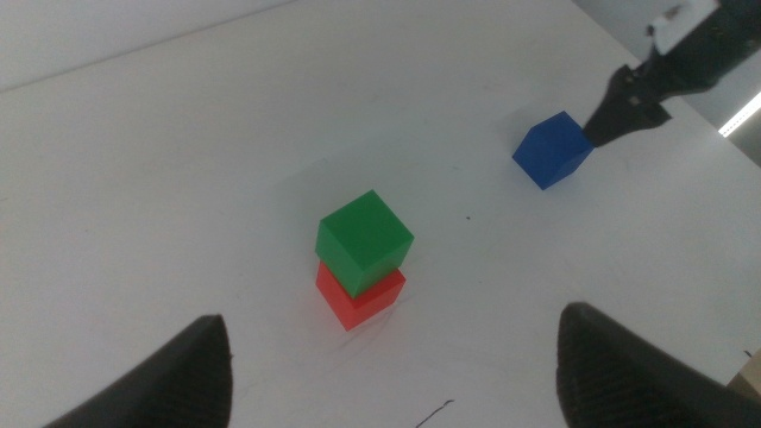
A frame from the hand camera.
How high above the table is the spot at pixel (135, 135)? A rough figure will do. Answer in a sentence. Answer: Its height is 0 cm.
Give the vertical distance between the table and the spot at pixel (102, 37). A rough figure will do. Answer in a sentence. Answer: It's 6 cm up.
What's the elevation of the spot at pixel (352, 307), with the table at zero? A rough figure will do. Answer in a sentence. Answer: Its height is 5 cm.
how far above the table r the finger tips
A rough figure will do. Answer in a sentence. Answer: The drop is 33 cm.
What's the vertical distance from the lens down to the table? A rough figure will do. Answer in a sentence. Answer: It's 44 cm up.
